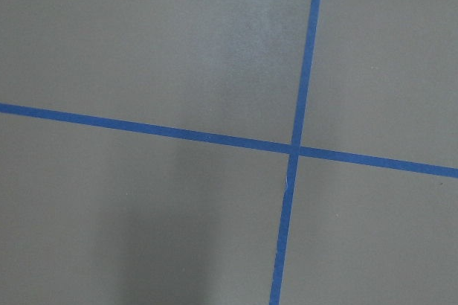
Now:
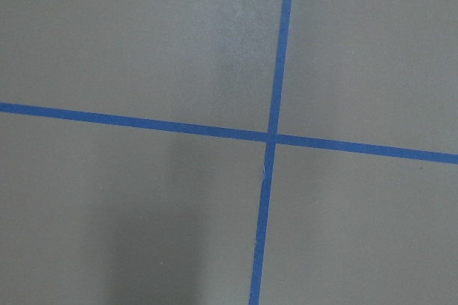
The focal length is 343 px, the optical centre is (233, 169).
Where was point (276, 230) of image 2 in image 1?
[296, 240]
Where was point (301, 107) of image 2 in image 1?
[324, 120]
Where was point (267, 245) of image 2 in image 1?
[287, 255]
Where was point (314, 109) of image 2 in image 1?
[337, 123]
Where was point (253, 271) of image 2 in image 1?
[274, 280]
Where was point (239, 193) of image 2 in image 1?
[261, 203]
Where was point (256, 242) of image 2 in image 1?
[276, 251]
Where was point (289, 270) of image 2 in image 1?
[309, 280]
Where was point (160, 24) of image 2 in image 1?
[188, 36]
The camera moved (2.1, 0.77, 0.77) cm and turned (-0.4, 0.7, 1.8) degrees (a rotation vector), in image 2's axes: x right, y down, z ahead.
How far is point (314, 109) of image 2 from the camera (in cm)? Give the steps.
Match in image 1: (337, 123)
Lens distortion: small
With the camera's turn undone = (337, 123) rotated by (0.4, -0.7, -1.8) degrees = (331, 118)
Parallax in x = 331 - 314 = 17 px
Pixels from centre = 331 - 233 = 98 px
Depth = (focal length × move right - pixels from centre × move ahead) / parallax = (343 × 2.1 - 98 × 0.77) / 17 = (720.3 - 75.46) / 17 = 644.84 / 17 = 37.9 cm
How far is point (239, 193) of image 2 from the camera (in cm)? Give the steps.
Match in image 1: (261, 203)
Lens distortion: small
With the camera's turn undone = (261, 203) rotated by (0.4, -0.7, -1.8) degrees = (258, 200)
Parallax in x = 258 - 239 = 19 px
Pixels from centre = 258 - 233 = 25 px
Depth = (focal length × move right - pixels from centre × move ahead) / parallax = (343 × 2.1 - 25 × 0.77) / 19 = (720.3 - 19.25) / 19 = 701.05 / 19 = 36.9 cm
